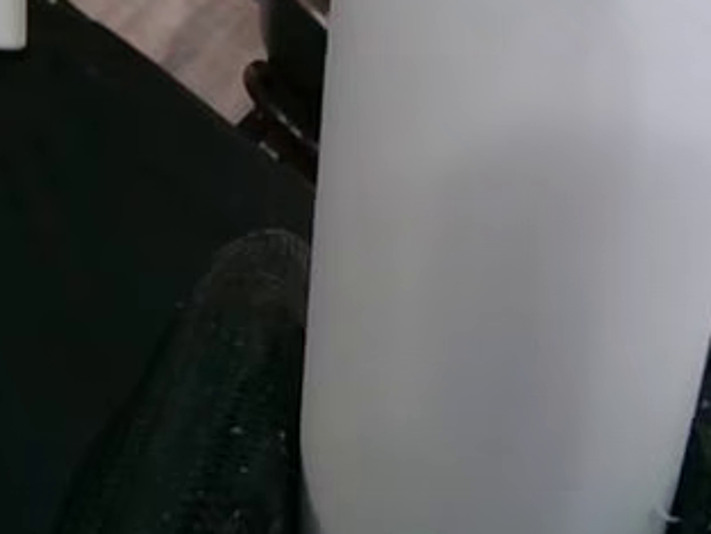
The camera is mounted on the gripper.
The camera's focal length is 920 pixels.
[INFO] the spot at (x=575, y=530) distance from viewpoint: 6.3 centimetres
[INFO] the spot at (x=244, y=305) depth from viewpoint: 7.3 centimetres
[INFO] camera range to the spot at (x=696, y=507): 6.5 centimetres
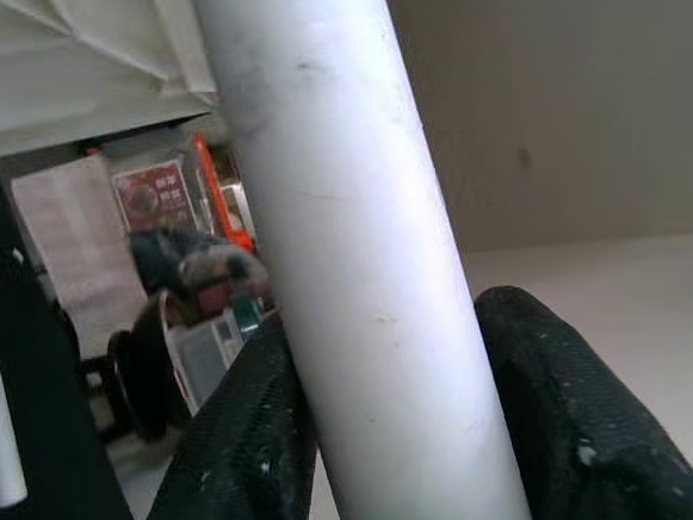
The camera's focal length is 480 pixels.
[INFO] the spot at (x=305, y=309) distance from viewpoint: 6.7 centimetres
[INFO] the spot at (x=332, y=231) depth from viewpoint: 6.3 centimetres
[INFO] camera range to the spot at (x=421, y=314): 6.4 centimetres
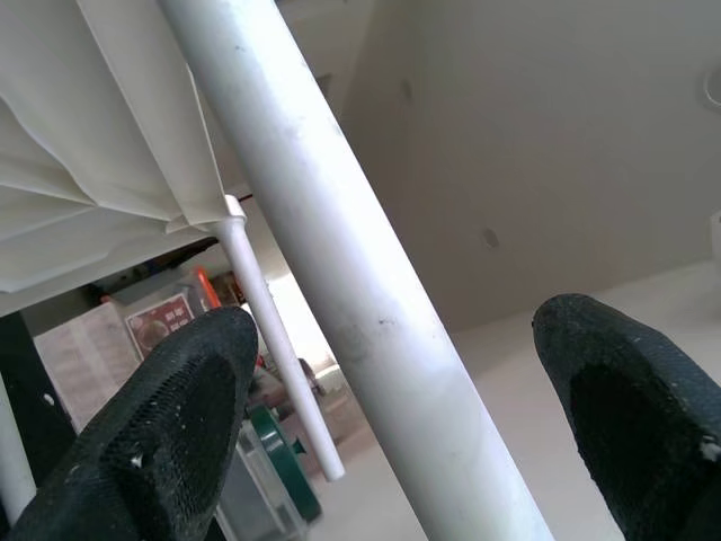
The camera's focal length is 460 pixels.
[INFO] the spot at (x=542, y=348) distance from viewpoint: 9.6 centimetres
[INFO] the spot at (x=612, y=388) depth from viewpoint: 7.2 centimetres
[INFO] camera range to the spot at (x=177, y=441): 6.5 centimetres
